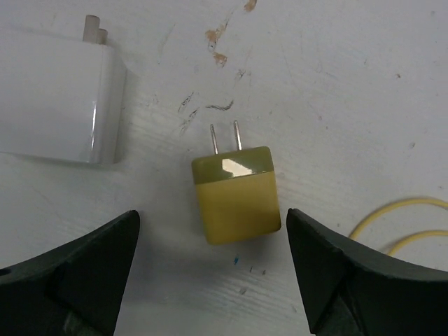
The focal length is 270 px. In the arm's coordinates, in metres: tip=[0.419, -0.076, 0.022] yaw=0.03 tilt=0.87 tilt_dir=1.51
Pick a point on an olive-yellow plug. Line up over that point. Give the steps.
Olive-yellow plug: at (237, 197)
Going straight down, the gripper lands at: (213, 215)
Error right in the picture ~ 0.010 m
Error up in the picture ~ 0.011 m
Picture right, in the arm's axes = (cos(yaw), sin(yaw)) = (cos(0.03), sin(0.03)) = (1.000, 0.030)
Picture up, in the arm's axes = (-sin(yaw), cos(yaw)) = (-0.030, 1.000)
Move = error right * picture right + error up * picture up = 0.010 * (1.000, 0.030) + 0.011 * (-0.030, 1.000) = (0.010, 0.011) m
Target = tip + move = (0.419, -0.076) + (0.010, 0.011) = (0.429, -0.065) m
Distance to move = sqrt(0.010**2 + 0.011**2) = 0.015 m
Lined up to begin with (within 0.02 m)? 0.015 < 0.02, so yes
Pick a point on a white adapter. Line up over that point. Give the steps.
White adapter: at (56, 98)
Going straight down, the gripper lands at: (213, 215)
Error right in the picture ~ -0.072 m
Error up in the picture ~ 0.056 m
Picture right, in the arm's axes = (cos(yaw), sin(yaw)) = (cos(0.03), sin(0.03)) = (1.000, 0.030)
Picture up, in the arm's axes = (-sin(yaw), cos(yaw)) = (-0.030, 1.000)
Move = error right * picture right + error up * picture up = -0.072 * (1.000, 0.030) + 0.056 * (-0.030, 1.000) = (-0.074, 0.054) m
Target = tip + move = (0.419, -0.076) + (-0.074, 0.054) = (0.345, -0.022) m
Distance to move = sqrt((-0.074)**2 + 0.054**2) = 0.092 m
Lined up to begin with (within 0.02 m)? 0.092 >= 0.02, so no
